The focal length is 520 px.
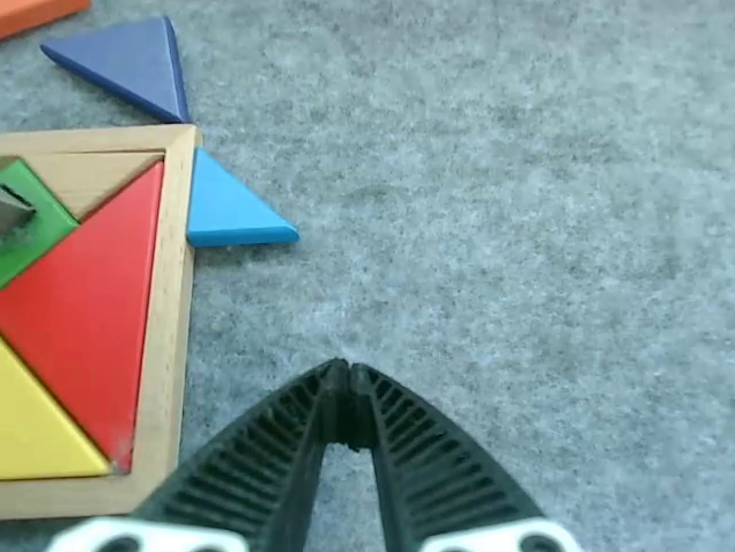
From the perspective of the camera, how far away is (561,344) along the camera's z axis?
0.155m

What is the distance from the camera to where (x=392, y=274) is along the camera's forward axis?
0.164 m

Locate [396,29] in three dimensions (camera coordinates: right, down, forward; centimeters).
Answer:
(1.1, -9.3, 19.7)

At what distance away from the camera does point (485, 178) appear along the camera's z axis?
175 mm

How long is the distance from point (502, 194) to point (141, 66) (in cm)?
13.2

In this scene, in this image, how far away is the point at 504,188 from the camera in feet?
0.569

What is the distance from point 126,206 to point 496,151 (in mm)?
122

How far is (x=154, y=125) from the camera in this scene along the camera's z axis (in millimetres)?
178

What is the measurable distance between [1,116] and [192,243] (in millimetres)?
94

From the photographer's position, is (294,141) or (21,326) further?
(294,141)

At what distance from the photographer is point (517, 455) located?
0.146m

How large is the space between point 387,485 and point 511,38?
16.9 cm

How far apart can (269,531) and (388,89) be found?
0.506 feet

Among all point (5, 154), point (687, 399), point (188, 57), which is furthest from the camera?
point (188, 57)

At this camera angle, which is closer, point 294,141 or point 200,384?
point 200,384

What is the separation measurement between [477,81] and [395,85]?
0.030 m

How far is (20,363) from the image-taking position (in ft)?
0.495

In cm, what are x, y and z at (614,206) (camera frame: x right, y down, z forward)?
(8.1, -2.3, 17.0)

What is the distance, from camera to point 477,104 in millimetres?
184

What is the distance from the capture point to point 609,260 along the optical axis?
0.163m

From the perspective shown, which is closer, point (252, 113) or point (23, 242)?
point (23, 242)

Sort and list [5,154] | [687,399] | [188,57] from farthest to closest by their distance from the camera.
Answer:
[188,57]
[5,154]
[687,399]

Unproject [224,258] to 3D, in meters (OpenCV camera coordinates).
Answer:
(-0.046, -0.006, 0.169)
